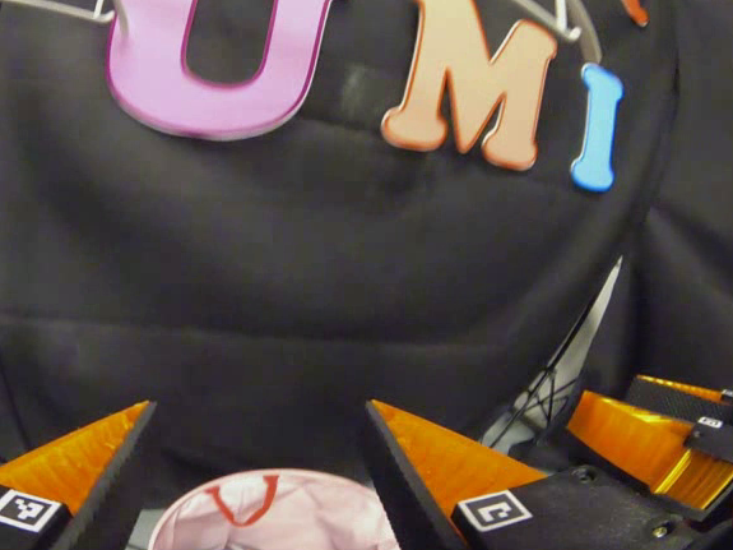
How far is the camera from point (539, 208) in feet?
2.378

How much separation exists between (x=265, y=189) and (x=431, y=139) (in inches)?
10.01

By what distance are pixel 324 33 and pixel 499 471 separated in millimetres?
535

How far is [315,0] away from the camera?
1.331ft

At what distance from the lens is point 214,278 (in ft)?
1.769

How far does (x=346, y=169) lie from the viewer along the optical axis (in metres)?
0.537

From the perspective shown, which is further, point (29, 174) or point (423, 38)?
point (423, 38)

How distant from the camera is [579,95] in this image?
2.141 ft

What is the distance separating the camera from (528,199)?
0.703 metres

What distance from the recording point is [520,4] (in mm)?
202

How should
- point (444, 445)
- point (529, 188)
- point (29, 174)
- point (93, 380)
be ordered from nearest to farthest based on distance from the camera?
point (444, 445), point (29, 174), point (93, 380), point (529, 188)

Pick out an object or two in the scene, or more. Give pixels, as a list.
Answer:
- hamper (339, 525)

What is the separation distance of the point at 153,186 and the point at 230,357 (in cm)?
32.4

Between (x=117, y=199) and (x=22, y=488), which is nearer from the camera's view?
(x=22, y=488)

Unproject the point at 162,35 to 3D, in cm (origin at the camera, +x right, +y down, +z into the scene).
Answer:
(-22.8, -33.1, 36.5)

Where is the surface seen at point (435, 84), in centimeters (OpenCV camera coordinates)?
(11.4, -29.8, 52.0)

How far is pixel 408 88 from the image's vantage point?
0.509 m

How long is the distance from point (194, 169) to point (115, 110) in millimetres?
135
